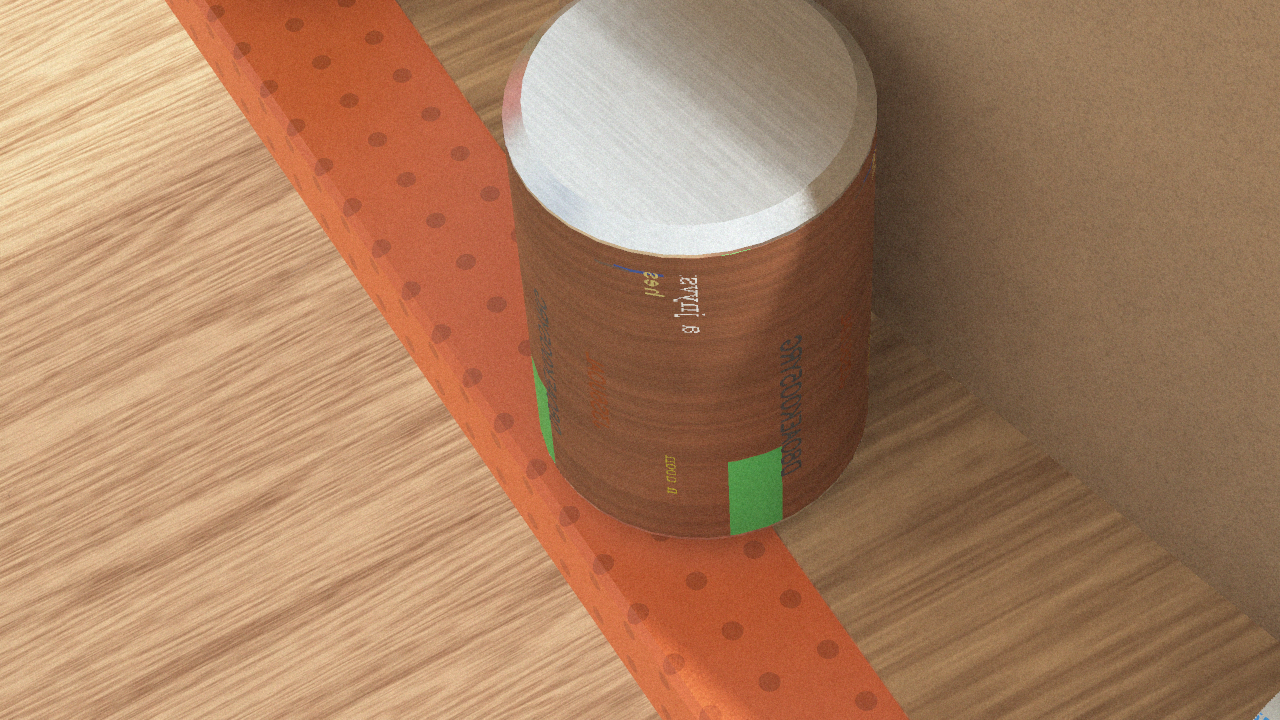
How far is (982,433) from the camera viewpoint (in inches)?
26.27

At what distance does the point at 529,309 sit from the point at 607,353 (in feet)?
0.10

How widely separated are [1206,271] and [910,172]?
8.6 centimetres

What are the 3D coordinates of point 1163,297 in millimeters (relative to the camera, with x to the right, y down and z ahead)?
(103, -12, 587)

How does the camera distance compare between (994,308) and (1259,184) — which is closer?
(1259,184)

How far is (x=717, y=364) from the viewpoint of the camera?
596 millimetres

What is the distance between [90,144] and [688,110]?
1.32 metres

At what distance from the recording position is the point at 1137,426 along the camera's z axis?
62.5 cm

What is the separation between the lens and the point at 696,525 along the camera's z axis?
0.65m

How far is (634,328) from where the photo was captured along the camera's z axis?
23.18 inches

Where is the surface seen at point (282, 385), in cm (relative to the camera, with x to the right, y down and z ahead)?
(-20.8, 1.5, 173.9)

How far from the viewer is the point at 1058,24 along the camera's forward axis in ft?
1.83

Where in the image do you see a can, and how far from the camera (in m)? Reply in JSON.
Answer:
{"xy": [696, 254], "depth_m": 0.566}

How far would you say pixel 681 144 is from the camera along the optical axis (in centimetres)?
57.7

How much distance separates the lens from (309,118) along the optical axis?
2.398ft

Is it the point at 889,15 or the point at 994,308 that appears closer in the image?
the point at 889,15

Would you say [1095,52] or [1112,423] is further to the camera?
[1112,423]

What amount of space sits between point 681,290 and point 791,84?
47mm
